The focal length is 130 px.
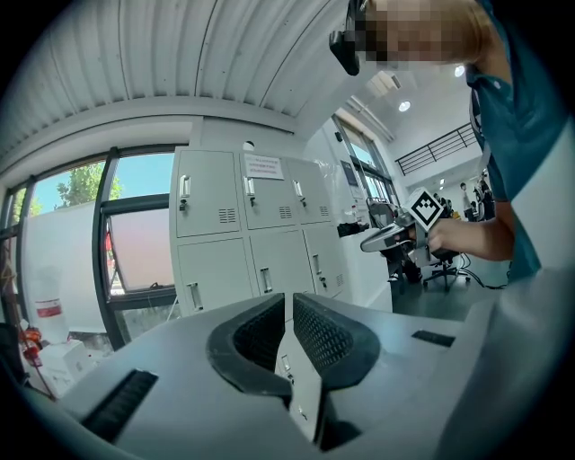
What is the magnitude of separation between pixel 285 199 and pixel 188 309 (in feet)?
2.254

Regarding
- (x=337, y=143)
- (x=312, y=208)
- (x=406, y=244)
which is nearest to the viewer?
(x=406, y=244)

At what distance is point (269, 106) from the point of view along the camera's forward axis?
139.6cm

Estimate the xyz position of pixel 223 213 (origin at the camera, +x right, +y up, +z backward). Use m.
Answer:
(-0.283, 0.063, -0.566)

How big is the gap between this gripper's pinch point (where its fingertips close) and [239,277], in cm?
49.9

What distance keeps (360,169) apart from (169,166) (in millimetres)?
3777

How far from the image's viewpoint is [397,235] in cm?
24.5

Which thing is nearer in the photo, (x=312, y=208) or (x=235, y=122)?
(x=312, y=208)

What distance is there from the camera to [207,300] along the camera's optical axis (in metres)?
0.452

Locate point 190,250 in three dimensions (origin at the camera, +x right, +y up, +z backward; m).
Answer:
(-0.380, -0.090, -0.467)

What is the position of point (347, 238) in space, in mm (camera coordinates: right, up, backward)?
(416, -76, -893)

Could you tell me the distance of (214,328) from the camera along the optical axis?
62 millimetres

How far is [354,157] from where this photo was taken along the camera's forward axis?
298.7cm

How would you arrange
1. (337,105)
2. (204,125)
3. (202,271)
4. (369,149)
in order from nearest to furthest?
(202,271) → (204,125) → (337,105) → (369,149)

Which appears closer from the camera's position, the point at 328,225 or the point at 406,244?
the point at 406,244

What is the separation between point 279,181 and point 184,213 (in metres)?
0.513

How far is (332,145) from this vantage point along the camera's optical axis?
7.149 ft

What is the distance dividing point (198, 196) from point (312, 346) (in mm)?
644

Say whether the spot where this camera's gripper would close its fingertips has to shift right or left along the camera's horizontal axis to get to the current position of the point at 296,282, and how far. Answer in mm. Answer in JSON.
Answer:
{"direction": "right", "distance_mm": 37}

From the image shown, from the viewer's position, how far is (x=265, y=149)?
4.584ft

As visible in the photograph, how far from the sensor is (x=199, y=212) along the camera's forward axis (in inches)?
20.25

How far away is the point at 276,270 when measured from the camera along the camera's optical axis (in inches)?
24.45

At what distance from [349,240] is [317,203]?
1.111ft

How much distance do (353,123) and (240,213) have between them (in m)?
5.662

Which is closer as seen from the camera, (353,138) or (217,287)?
(217,287)

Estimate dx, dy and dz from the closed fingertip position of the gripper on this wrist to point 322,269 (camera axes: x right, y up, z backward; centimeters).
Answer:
(20.0, -19.4, -64.6)

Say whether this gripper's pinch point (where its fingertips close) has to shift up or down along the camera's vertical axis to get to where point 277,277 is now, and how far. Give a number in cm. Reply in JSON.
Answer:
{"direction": "down", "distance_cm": 18.0}
